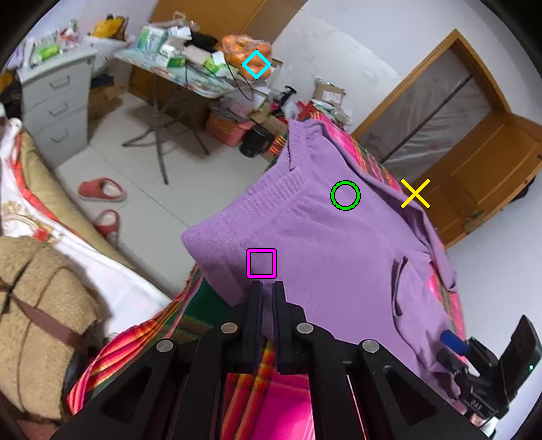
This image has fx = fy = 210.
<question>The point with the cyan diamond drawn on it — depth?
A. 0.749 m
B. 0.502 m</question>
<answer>A. 0.749 m</answer>
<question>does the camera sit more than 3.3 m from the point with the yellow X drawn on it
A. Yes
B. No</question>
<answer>B. No</answer>
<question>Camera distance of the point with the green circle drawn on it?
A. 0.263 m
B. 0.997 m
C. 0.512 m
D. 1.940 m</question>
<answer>A. 0.263 m</answer>
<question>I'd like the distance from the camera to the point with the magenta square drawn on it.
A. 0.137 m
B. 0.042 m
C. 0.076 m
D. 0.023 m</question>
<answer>A. 0.137 m</answer>
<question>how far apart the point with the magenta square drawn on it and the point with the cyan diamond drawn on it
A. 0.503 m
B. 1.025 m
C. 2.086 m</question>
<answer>B. 1.025 m</answer>
